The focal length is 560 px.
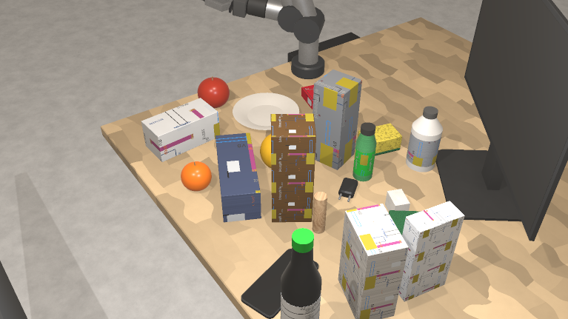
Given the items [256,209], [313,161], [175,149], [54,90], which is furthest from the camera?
[54,90]

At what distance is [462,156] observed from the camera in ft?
4.092

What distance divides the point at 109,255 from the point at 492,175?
1313 millimetres

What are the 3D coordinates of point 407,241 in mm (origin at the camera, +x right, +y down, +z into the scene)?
(197, 131, 887)

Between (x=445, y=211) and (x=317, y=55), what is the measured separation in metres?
0.744

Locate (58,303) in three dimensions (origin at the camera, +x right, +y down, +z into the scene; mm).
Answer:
(-698, 446, 1767)

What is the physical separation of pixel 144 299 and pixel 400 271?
1139 mm

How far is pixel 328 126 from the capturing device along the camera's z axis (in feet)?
3.843

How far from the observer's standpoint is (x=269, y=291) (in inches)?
37.77

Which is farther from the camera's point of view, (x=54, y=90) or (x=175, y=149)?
(x=54, y=90)

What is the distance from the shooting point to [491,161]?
3.747 feet

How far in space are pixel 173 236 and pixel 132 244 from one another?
0.456 ft

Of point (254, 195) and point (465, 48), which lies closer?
point (254, 195)

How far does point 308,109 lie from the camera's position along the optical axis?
55.44 inches

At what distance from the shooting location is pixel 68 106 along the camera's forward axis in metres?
2.617

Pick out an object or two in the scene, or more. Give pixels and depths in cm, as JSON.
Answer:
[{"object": "box", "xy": [292, 166], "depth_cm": 101.1}, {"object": "plug", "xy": [348, 188], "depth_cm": 115.2}, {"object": "monitor", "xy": [520, 104], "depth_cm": 96.9}]

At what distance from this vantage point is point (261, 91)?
147.1cm

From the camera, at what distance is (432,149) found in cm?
118.2
